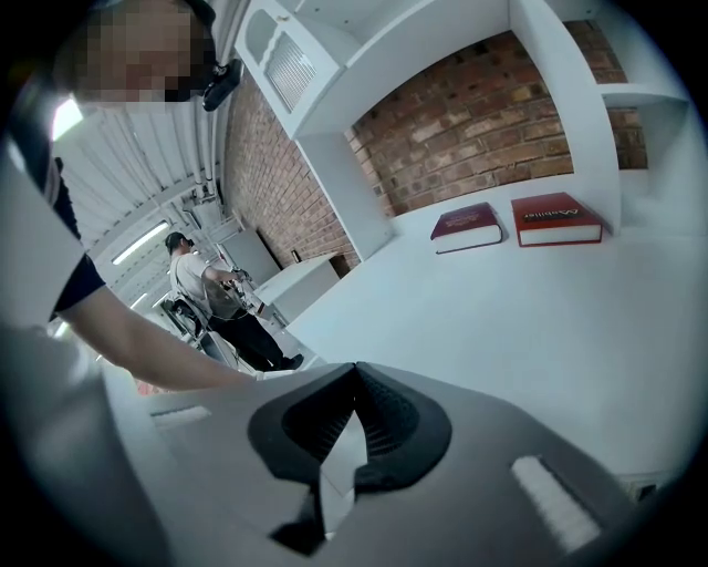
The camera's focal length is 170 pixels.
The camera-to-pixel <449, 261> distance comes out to 34 centimeters.
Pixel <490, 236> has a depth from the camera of 29 centimeters.
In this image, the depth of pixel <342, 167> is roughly 55 centimeters.
